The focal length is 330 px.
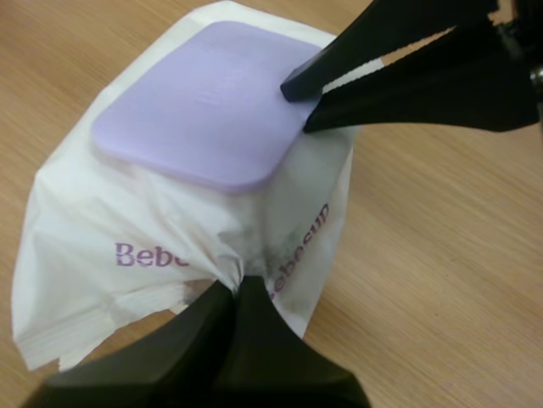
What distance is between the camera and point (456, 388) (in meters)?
0.178

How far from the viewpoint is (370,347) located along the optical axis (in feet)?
0.582

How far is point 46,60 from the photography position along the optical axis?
0.709 ft

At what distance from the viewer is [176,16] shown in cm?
26.7

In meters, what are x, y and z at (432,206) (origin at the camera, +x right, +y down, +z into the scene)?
(0.111, 0.002, 0.236)

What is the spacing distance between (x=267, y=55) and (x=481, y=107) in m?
0.093

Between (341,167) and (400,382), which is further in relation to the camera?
(400,382)

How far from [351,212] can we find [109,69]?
192 mm

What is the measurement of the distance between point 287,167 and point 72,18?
0.227 m

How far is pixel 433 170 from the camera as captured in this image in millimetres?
254

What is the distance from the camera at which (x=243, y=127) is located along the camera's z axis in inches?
4.74

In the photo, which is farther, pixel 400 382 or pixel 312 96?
pixel 400 382

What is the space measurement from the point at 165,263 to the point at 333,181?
74mm

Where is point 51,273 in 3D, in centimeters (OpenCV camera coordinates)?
(-7.9, 2.4, 11.4)

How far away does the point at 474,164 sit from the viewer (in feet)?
0.879

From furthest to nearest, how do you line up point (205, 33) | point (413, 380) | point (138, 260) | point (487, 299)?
point (487, 299) → point (413, 380) → point (205, 33) → point (138, 260)

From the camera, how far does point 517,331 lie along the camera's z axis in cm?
20.3

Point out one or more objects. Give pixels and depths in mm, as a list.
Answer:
- pack [103, 221]: 111 mm
